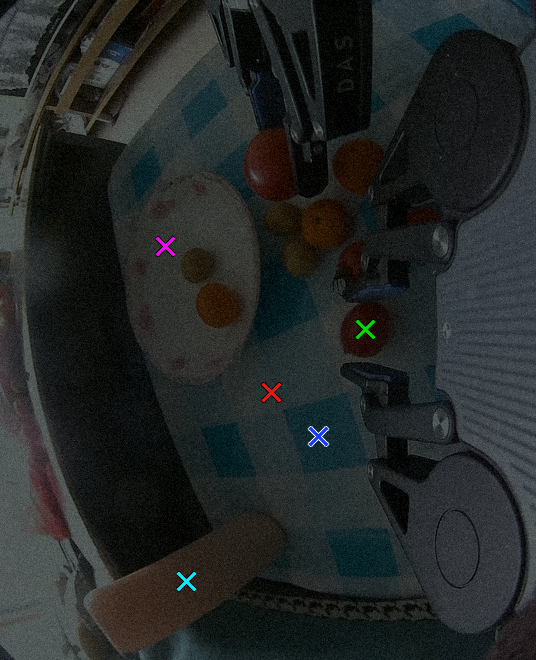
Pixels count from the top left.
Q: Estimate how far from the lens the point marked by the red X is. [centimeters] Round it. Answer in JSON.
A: {"estimate_cm": 24}
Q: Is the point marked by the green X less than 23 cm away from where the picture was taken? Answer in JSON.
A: {"estimate": true}
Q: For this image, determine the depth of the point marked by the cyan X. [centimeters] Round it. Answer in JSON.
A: {"estimate_cm": 16}
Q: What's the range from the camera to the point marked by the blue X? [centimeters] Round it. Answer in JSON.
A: {"estimate_cm": 22}
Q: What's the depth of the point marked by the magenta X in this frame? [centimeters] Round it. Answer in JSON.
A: {"estimate_cm": 29}
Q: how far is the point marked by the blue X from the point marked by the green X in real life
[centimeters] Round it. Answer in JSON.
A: {"estimate_cm": 10}
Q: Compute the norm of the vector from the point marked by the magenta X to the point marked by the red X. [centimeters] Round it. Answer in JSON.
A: {"estimate_cm": 18}
